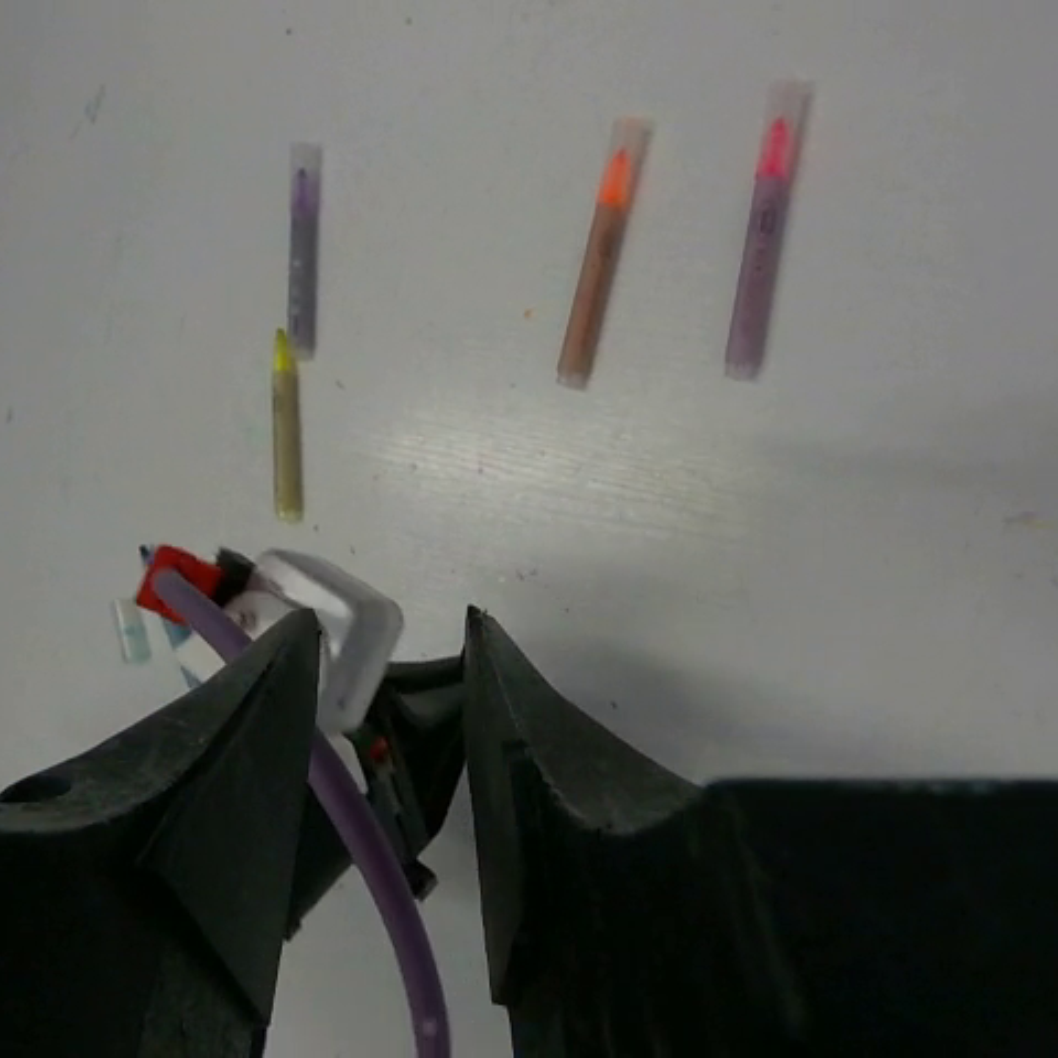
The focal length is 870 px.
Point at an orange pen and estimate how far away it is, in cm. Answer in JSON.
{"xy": [629, 133], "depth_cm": 38.6}
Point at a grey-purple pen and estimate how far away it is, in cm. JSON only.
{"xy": [790, 98], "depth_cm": 35.2}
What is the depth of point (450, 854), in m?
0.399
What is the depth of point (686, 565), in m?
0.358
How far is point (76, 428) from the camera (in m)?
0.558
